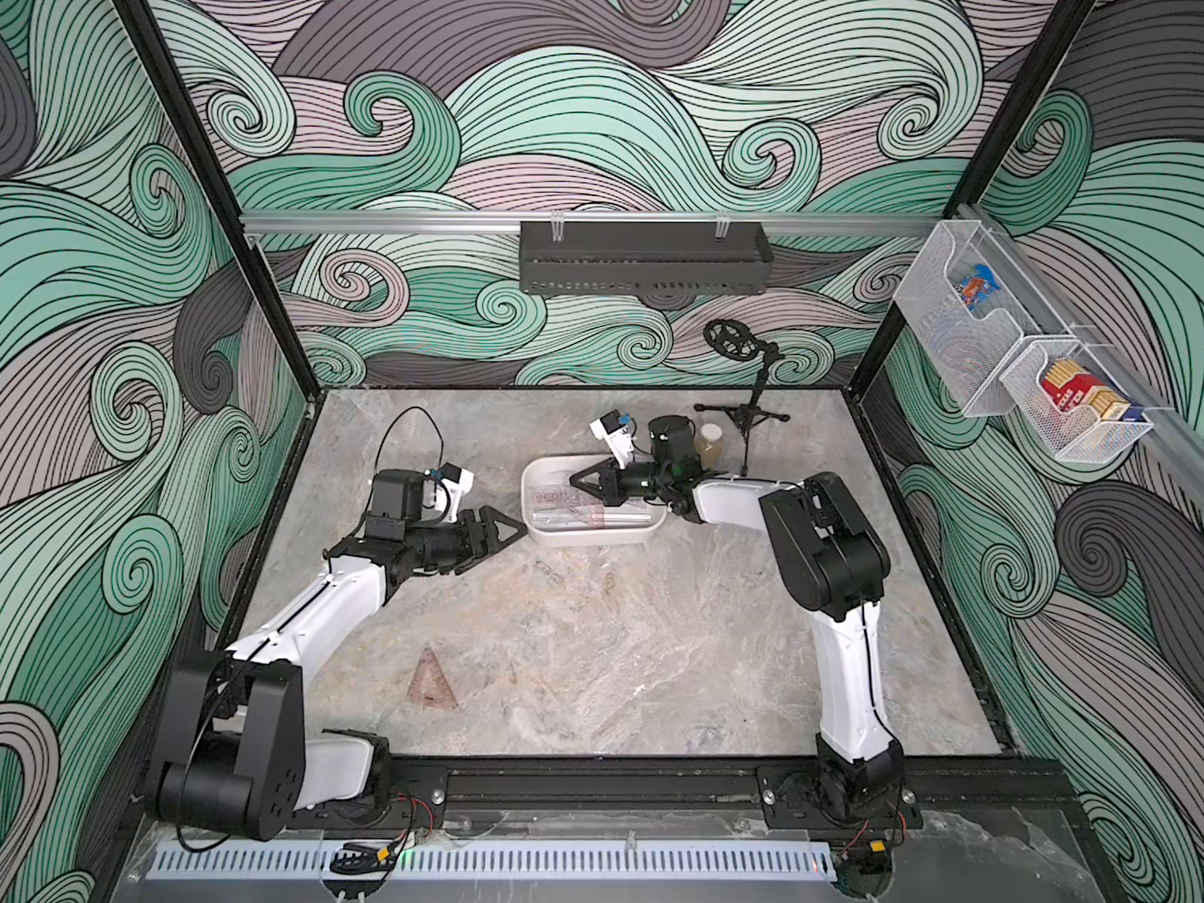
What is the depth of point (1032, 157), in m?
0.823
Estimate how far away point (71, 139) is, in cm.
66.6
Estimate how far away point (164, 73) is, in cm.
78.9
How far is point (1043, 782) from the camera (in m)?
0.767
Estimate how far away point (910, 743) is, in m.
0.793
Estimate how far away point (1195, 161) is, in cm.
60.9
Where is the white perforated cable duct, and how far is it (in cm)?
(771, 855), 71.1 cm
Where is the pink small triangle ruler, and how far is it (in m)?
(430, 684), 0.846 m
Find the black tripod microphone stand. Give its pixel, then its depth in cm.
(737, 341), 98.0 cm
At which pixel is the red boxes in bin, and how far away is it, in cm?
(1067, 384), 67.7 cm
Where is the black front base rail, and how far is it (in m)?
(970, 786), 0.766 m
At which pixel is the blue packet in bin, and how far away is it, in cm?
(974, 292), 85.7 cm
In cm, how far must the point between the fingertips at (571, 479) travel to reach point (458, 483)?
23.6
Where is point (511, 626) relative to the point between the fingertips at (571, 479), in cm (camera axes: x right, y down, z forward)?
-9.5, 22.5, -8.6
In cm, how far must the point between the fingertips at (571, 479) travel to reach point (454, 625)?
30.1
